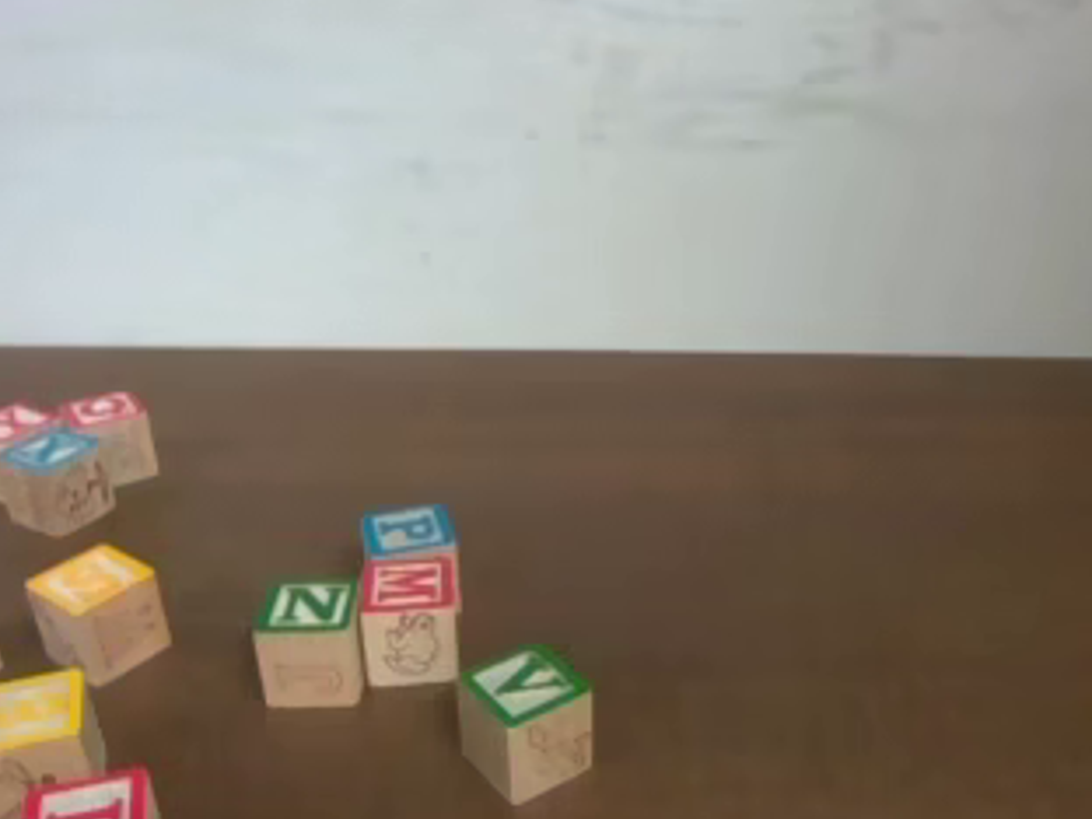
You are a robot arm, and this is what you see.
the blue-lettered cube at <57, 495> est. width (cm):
4.2
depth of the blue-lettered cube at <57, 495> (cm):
45.1
